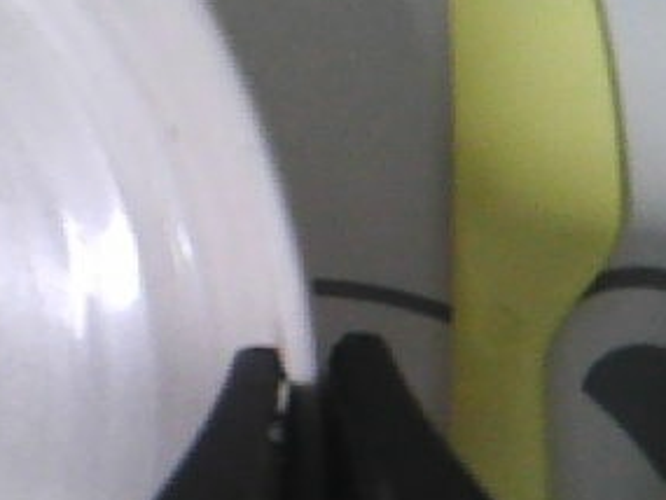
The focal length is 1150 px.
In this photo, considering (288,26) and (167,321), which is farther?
(288,26)

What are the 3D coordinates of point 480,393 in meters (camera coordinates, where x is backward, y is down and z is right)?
(-0.160, 0.019, 0.020)

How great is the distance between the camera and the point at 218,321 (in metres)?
0.136

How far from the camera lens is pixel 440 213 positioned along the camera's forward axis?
166 mm

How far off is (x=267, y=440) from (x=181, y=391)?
1.96 inches

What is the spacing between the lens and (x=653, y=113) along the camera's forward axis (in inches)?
6.17

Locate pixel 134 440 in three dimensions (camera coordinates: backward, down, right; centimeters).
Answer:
(-14.8, 2.4, -2.5)

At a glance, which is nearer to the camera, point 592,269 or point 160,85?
point 160,85

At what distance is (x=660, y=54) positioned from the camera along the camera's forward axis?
0.157 metres

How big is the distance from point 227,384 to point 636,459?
0.072m

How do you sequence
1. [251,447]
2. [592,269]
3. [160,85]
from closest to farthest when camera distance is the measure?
[251,447], [160,85], [592,269]

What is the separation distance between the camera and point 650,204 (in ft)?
0.513

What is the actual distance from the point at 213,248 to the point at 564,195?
51 millimetres

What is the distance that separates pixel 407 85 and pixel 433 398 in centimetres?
4.5

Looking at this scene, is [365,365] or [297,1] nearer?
[365,365]

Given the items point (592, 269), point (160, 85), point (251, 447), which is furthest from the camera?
point (592, 269)

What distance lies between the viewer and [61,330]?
0.151 metres

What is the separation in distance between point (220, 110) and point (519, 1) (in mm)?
54

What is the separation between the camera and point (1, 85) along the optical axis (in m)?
0.145

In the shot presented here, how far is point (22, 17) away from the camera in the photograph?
14.2 centimetres

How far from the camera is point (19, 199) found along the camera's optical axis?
14.9 cm

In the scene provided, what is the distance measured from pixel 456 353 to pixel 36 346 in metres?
0.057

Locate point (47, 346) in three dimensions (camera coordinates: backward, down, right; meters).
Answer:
(-0.152, 0.013, -0.037)
